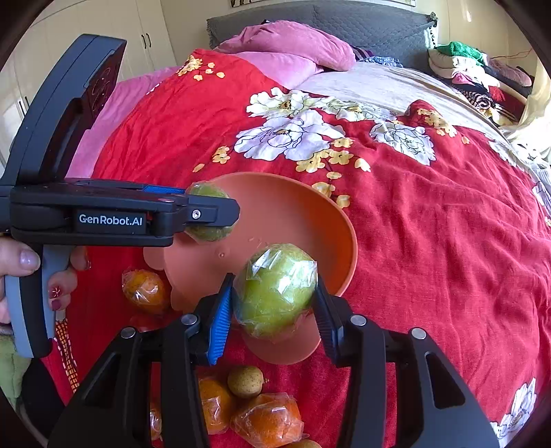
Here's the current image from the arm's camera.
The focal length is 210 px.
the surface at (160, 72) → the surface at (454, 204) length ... 0.580 m
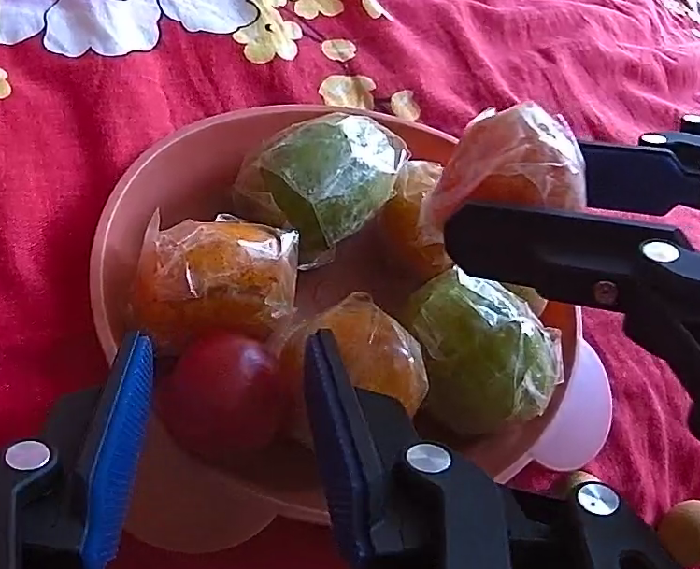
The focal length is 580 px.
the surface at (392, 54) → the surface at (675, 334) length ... 0.178 m
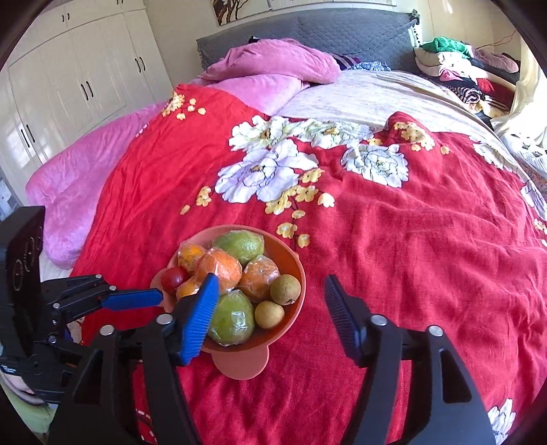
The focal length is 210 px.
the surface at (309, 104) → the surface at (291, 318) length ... 0.631 m
